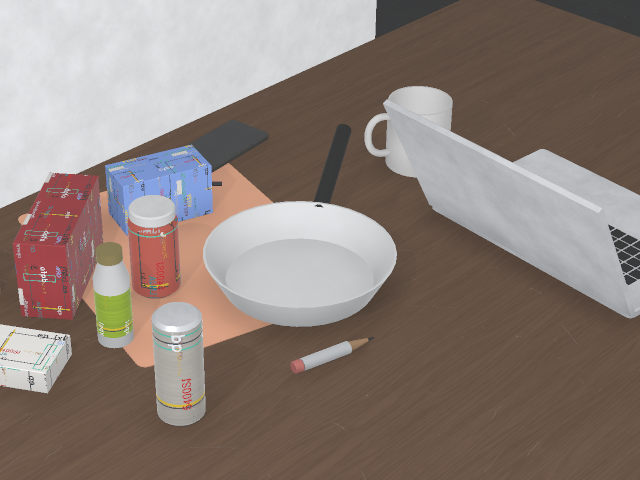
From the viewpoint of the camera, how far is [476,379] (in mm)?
1632

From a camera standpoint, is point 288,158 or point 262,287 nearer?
point 262,287

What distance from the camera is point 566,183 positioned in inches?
78.04

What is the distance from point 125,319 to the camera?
165.5 centimetres

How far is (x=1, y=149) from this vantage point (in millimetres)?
2270

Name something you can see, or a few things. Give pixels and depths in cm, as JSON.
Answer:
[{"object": "phone", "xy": [228, 142], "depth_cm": 207.3}, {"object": "marker", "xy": [326, 355], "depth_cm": 164.5}]

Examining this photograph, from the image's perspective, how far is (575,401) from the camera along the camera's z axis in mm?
1601

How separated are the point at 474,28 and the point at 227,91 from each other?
0.475m

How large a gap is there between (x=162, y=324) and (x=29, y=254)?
0.263 metres

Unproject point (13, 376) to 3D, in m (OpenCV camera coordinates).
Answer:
(-0.343, 0.153, 1.597)

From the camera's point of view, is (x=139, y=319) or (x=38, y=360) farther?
(x=139, y=319)

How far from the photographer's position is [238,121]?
2128mm

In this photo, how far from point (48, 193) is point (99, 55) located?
0.639m

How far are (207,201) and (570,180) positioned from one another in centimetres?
50.6

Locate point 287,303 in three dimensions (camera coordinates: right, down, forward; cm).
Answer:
(-4.0, 7.8, 174.4)

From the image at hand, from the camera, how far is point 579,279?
175.6 centimetres

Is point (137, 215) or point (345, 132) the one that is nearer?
point (137, 215)

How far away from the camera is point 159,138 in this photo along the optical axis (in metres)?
2.100
